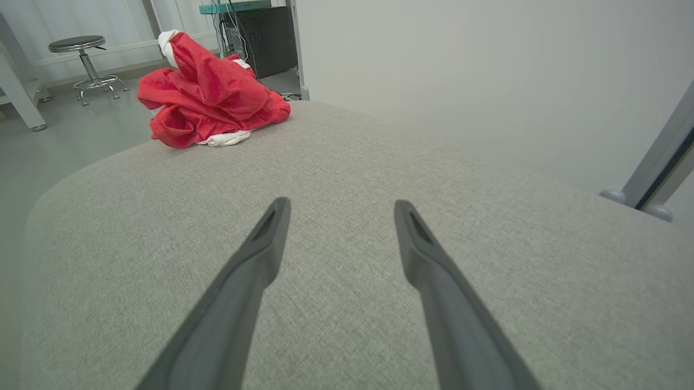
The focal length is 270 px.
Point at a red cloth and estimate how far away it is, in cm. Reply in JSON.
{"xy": [213, 98], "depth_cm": 34.0}
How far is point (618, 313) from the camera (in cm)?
16.0
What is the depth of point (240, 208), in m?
0.256
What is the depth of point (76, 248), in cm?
24.0
